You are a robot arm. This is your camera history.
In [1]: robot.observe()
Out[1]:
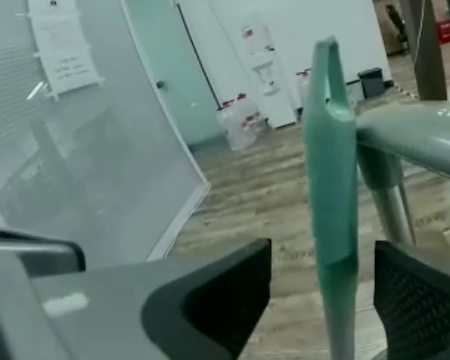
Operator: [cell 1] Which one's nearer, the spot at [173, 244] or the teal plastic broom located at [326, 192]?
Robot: The teal plastic broom located at [326, 192]
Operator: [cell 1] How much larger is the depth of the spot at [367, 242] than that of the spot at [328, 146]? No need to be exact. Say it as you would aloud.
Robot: Sixty-six centimetres
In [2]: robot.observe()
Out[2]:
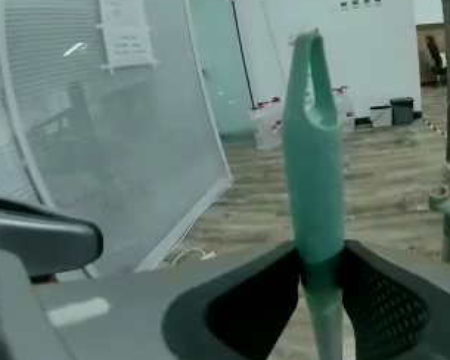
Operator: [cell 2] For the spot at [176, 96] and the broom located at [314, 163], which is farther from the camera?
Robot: The spot at [176, 96]
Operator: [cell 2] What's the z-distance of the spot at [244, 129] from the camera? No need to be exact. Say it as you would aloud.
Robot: Two hundred seventy-one centimetres
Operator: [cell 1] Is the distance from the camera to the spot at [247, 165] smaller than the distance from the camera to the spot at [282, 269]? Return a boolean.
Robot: False
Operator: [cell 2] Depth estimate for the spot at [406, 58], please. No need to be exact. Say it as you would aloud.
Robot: One hundred sixty-one centimetres
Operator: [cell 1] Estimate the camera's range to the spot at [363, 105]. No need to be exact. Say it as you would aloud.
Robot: One hundred eighty-four centimetres
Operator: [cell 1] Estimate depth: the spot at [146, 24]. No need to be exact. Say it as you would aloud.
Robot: One hundred eighty-nine centimetres
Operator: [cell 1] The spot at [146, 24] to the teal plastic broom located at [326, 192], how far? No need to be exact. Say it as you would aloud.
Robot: Two hundred forty-three centimetres
